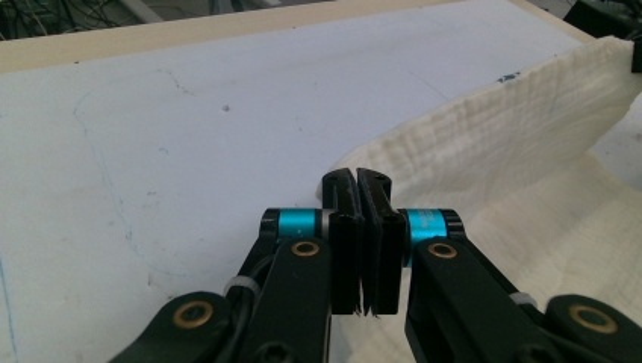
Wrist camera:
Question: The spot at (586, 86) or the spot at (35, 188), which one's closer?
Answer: In this photo, of the spot at (35, 188) and the spot at (586, 86), the one closer to the camera is the spot at (35, 188).

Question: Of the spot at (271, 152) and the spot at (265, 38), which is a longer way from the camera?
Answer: Of the spot at (271, 152) and the spot at (265, 38), the camera is farther from the spot at (265, 38).

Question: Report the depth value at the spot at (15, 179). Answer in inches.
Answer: Measured from the camera, the spot at (15, 179) is 7.3 in away.

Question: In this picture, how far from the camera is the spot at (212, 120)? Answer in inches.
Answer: From the lens, the spot at (212, 120) is about 9.6 in away.

